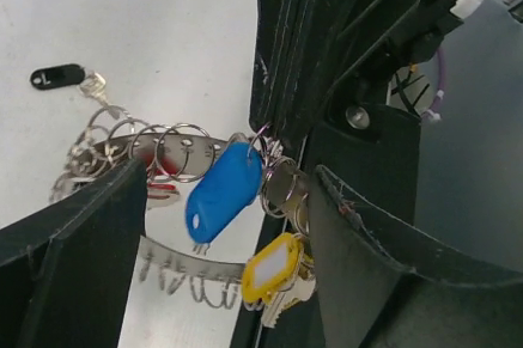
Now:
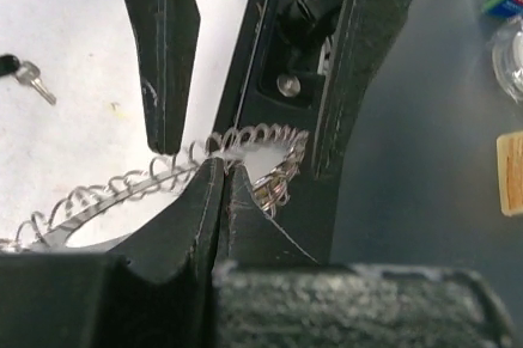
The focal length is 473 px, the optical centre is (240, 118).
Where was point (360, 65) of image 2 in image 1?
moved
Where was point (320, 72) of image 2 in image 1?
[388, 104]
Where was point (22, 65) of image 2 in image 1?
[87, 76]
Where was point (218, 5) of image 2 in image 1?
hidden
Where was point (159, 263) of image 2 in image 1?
on the gripper
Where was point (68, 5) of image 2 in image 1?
[136, 20]
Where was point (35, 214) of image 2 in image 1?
hidden
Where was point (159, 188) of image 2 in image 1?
hidden
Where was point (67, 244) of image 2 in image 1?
hidden
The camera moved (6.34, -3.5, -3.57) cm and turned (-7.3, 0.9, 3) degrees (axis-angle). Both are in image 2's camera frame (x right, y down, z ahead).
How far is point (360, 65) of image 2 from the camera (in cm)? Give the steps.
Same point in image 1: it moved, so can't triangulate
Estimated depth ≈ 14.4 cm
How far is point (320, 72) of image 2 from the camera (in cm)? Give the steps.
Same point in image 1: (388, 104)
Lens distortion: small
Corrected for the turn = (388, 104) rotated by (7.3, -0.9, -3) degrees = (379, 36)
Shift in x = 379 − 320 = 59 px
Pixels from centre = 379 − 240 = 139 px
Depth = (focal length × move right − pixels from centre × move ahead) / shift = (473 × 6.34 − 139 × (-3.57)) / 59 = (2998.82 − (-496.23)) / 59 = 3495.05 / 59 = 59.2 cm
